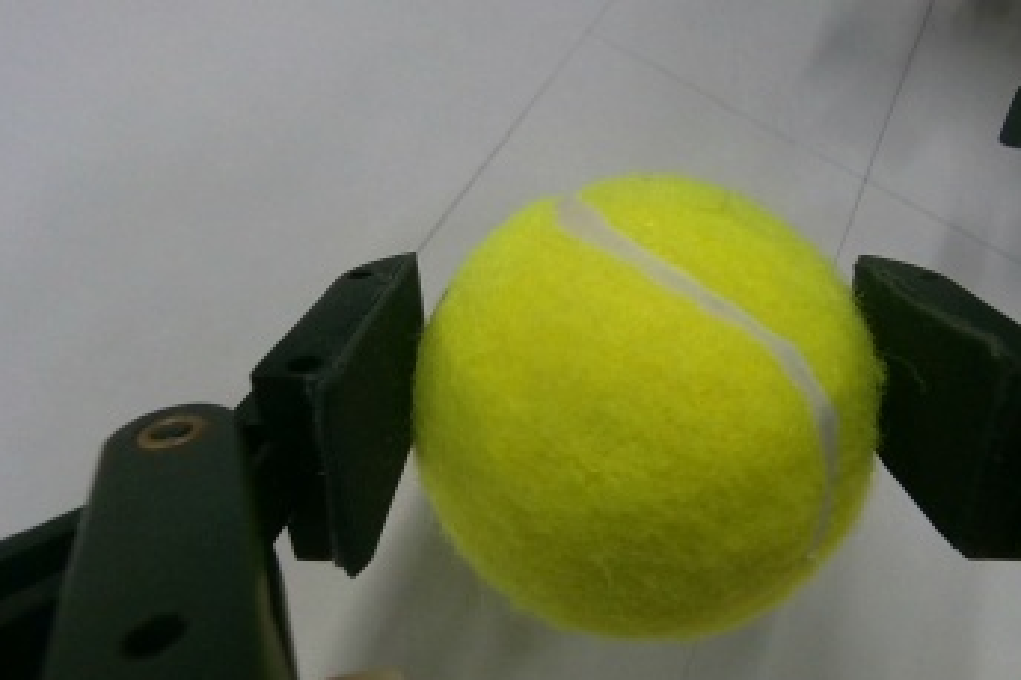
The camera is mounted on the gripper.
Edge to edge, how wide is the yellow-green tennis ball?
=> Maybe 6.5 cm.
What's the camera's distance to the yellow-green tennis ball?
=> 7.7 cm, roughly.
